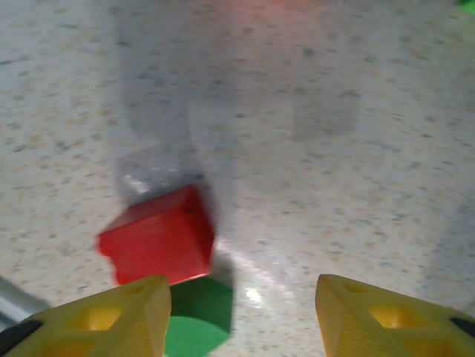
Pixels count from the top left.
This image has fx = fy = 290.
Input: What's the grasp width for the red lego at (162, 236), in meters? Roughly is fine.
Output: Around 0.05 meters.
